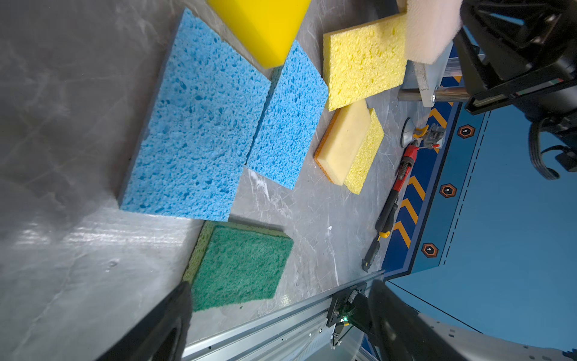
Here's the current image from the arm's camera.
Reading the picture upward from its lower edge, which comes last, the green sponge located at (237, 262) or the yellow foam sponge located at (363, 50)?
The yellow foam sponge.
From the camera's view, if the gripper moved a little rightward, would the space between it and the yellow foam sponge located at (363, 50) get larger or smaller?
Smaller.
